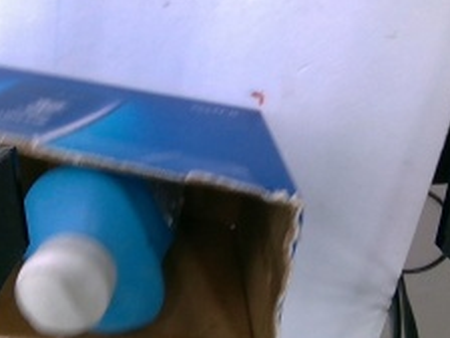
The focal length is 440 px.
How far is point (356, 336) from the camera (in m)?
0.374
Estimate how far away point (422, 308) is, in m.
1.183
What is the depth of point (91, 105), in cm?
24.7
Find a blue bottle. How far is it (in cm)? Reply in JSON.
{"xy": [99, 244], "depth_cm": 16.1}
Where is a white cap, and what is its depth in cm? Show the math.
Pixel: (67, 286)
Endpoints: (33, 256), (100, 316)
Size in the image = √((100 − 33)² + (316 − 256)²) = 90 px
Real size ≈ 3.2 cm
Distance from the camera = focal length × real size ÷ size in the image = 440 × 3.2 ÷ 90 = 15.6 cm
